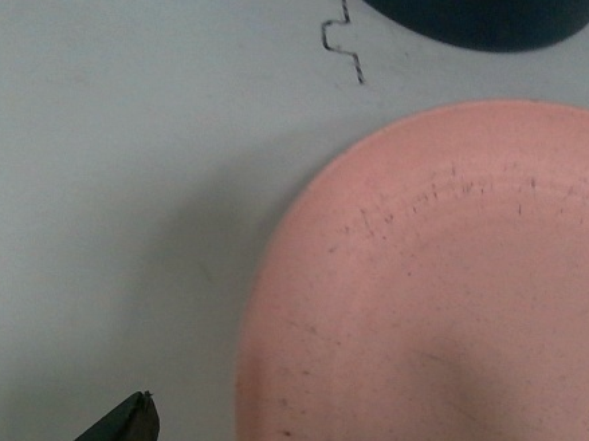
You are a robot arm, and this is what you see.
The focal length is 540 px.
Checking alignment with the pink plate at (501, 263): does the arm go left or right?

Right.

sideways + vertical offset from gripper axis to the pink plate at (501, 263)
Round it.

Right 6 cm / down 2 cm.

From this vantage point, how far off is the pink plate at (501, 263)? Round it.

Approximately 20 cm.

